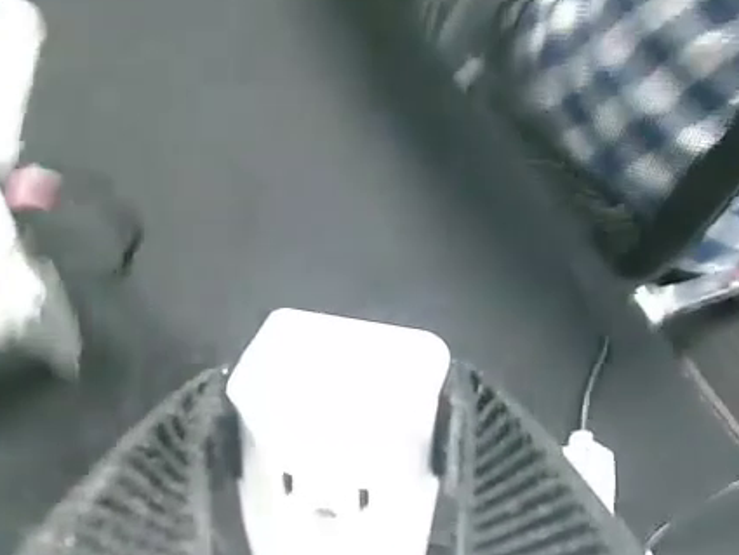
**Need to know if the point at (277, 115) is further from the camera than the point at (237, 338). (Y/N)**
Y

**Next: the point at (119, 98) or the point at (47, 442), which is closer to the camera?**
point at (47, 442)

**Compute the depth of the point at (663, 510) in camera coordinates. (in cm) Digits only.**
41.6

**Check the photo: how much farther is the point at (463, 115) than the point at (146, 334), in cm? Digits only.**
15.3

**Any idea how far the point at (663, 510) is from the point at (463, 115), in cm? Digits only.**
27.3

